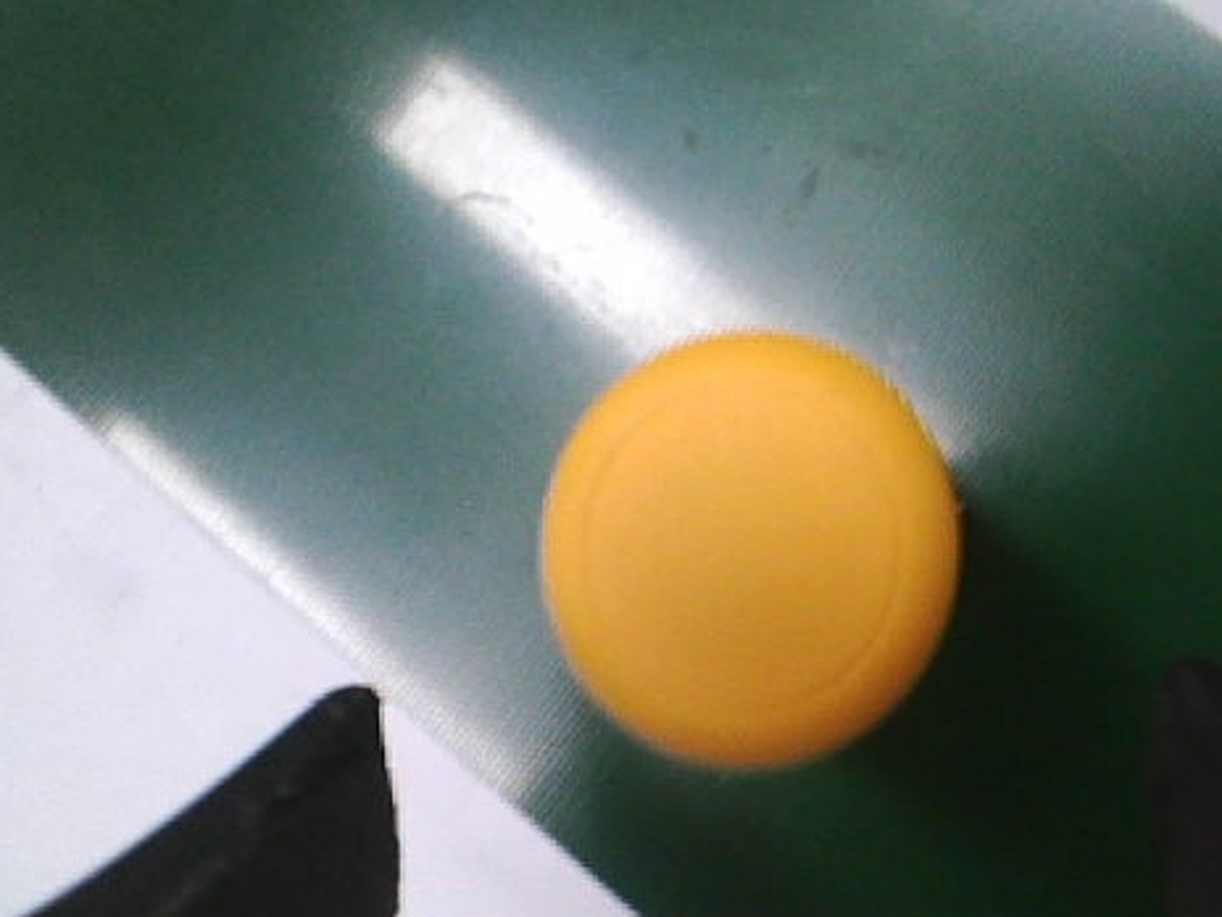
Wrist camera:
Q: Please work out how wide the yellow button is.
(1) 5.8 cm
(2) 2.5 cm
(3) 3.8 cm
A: (3)
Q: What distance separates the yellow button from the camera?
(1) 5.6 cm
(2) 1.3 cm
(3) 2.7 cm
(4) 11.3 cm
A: (4)
